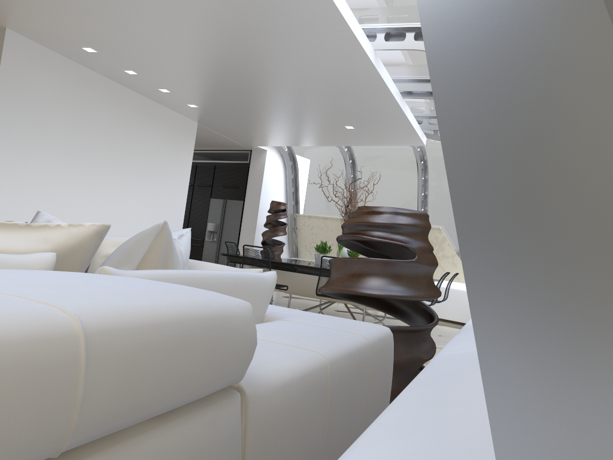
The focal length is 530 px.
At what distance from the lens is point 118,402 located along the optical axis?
0.64m

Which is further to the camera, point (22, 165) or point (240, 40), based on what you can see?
point (22, 165)

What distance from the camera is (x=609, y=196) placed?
385 mm

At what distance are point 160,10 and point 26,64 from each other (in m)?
2.29

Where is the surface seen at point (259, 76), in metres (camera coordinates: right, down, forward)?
(-0.56, -1.81, 6.29)

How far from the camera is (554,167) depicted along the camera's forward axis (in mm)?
399

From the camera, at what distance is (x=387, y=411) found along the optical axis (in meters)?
1.11

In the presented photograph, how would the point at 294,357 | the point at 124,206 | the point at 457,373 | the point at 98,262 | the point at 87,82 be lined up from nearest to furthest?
the point at 294,357, the point at 457,373, the point at 98,262, the point at 87,82, the point at 124,206

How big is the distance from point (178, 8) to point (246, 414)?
14.6 ft

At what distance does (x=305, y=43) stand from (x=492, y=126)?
4961mm

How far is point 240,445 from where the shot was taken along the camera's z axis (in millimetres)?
976

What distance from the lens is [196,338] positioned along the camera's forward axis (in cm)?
79

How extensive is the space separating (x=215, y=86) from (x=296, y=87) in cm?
115

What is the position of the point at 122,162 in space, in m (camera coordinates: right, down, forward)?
(-2.67, -0.98, 7.69)

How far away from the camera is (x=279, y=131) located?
359 inches

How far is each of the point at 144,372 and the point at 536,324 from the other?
19.2 inches

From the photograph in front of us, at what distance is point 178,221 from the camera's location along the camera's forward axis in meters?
9.12

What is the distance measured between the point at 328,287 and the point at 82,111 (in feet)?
17.9

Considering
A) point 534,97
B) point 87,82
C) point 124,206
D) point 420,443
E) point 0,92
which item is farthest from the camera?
point 124,206

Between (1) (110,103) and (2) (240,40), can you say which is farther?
(1) (110,103)

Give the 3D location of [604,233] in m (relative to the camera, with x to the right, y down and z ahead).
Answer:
(0.22, 0.00, 0.38)

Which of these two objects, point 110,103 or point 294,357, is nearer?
point 294,357

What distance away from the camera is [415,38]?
17.3ft
